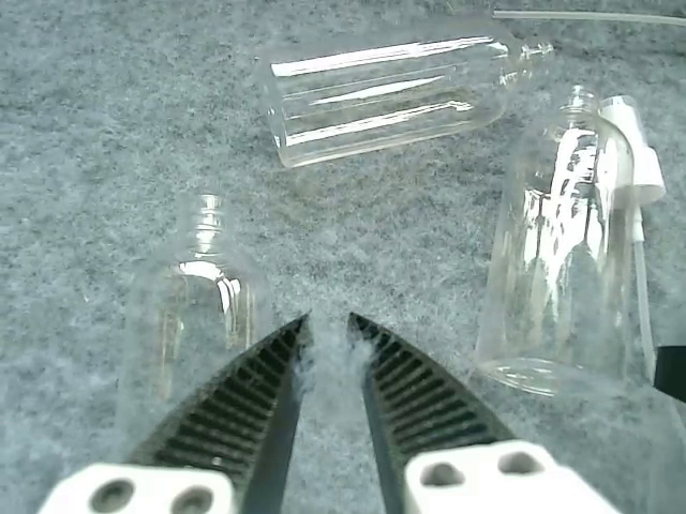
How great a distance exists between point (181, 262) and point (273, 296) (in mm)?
35

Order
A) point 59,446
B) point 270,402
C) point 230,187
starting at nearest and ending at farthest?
1. point 270,402
2. point 59,446
3. point 230,187

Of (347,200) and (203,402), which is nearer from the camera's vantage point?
(203,402)

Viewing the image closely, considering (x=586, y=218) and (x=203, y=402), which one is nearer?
(x=203, y=402)

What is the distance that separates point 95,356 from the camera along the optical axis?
0.163m

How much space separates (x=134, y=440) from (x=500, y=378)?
0.122m

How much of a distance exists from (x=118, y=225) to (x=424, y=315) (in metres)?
0.118

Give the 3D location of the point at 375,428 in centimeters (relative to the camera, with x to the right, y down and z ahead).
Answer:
(0.6, 3.5, 9.8)

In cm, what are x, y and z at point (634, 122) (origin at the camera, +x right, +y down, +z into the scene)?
(11.4, -5.3, 19.1)

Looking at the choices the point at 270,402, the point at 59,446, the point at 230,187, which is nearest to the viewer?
the point at 270,402

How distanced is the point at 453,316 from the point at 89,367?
0.413 feet

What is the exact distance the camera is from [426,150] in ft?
0.662

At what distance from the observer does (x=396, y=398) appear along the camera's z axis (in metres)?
0.098

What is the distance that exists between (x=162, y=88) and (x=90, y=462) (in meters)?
0.147

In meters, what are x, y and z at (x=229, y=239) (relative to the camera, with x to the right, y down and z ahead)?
(-0.043, -0.007, 0.182)

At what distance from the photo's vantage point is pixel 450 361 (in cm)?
16.9

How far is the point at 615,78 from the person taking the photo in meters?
0.223

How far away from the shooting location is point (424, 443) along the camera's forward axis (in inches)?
3.34

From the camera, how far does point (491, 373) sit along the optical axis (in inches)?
6.60

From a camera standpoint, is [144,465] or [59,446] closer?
[144,465]

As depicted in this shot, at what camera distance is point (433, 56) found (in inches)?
6.80

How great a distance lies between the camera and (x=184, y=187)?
189mm

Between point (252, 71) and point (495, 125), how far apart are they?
0.356 feet
